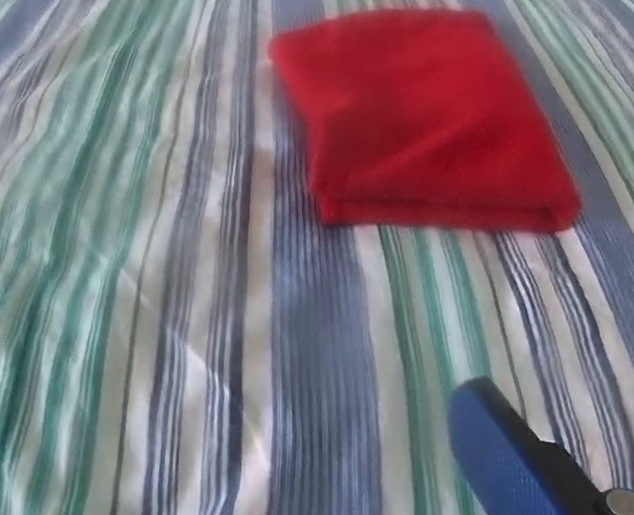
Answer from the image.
Question: Now determine: point (45, 449) or point (434, 85), which is farther from the camera?
Answer: point (434, 85)

Question: is point (252, 314) closer than 10cm to the camera
True or false?
Answer: False.

Question: Can you tell if point (569, 223) is closer to the camera than point (308, 62)? True or false?
Answer: True.

Question: What distance is point (104, 487) from the camera at, in centimetres? Digits only.
Answer: 22.1

Question: What distance is point (60, 501) from the camera at, in centimetres? Digits only.
Answer: 21.2

